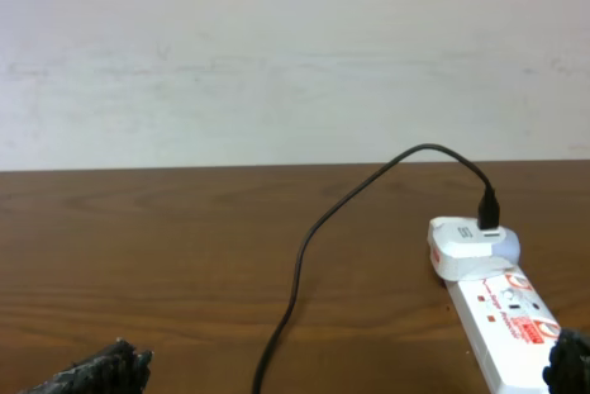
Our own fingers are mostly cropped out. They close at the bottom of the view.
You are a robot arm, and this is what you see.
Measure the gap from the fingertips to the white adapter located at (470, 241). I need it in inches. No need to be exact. ~11in
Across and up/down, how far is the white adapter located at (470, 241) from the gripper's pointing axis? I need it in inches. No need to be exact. right by 4in and down by 3in
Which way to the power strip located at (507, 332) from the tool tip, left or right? right
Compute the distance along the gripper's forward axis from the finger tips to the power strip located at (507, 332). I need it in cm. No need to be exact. ~17cm
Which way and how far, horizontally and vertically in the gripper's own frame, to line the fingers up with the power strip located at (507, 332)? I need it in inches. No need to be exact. right by 5in and down by 5in
